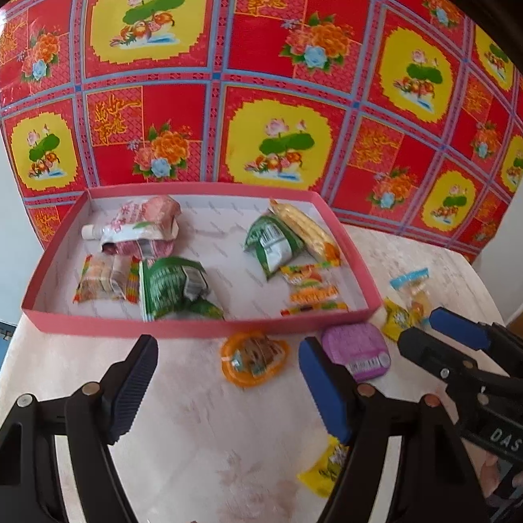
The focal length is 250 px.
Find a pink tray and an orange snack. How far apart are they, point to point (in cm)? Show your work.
Pink tray: at (197, 326), depth ≈ 15.3 cm
Orange snack: at (253, 358), depth ≈ 15.0 cm
Offset in the image plane ≈ 4.1 cm
Depth offset = 15.3 - 15.0 = 0.3 cm
Total distance = √(offset in the image plane² + depth offset²) = √(4.1² + 0.3²) = 4.1 cm
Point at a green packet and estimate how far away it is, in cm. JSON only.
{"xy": [173, 288], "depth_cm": 15.3}
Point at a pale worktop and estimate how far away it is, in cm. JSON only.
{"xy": [197, 435], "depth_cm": 12.6}
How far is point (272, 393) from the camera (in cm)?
14.9
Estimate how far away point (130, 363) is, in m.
0.09
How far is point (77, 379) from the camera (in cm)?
13.7
